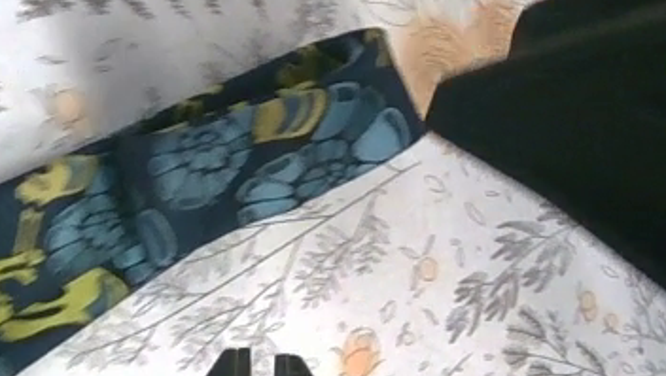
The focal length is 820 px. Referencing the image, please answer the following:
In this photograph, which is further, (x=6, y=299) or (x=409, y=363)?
(x=409, y=363)

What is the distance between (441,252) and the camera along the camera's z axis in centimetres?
32.4

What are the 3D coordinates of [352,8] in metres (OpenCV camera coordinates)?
(0.007, -0.066, 0.309)

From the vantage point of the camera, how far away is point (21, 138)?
0.228 m

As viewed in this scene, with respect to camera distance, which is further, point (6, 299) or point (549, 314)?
point (549, 314)

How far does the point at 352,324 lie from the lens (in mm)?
293

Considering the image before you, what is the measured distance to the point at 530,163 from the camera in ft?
0.499

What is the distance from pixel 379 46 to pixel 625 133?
0.124 metres

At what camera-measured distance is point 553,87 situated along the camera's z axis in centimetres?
14.5

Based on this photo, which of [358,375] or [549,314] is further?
[549,314]

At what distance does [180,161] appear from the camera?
0.724 feet

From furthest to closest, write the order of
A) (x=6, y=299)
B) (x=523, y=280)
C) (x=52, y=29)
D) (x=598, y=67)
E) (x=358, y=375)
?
(x=523, y=280)
(x=358, y=375)
(x=52, y=29)
(x=6, y=299)
(x=598, y=67)

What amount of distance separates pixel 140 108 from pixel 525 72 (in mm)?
140

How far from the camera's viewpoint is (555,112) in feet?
0.479

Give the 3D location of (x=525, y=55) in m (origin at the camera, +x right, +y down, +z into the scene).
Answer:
(0.033, -0.023, 0.147)

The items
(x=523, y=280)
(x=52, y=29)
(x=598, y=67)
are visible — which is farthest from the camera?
(x=523, y=280)

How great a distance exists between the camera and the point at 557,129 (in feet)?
0.481

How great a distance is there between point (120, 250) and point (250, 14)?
9.7 cm

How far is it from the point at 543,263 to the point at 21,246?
0.229 meters

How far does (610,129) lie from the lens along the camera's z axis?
0.141m

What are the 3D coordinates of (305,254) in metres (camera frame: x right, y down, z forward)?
(-0.010, 0.023, 0.284)

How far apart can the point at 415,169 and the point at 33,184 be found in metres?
0.152

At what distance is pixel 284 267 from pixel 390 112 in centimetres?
6.6
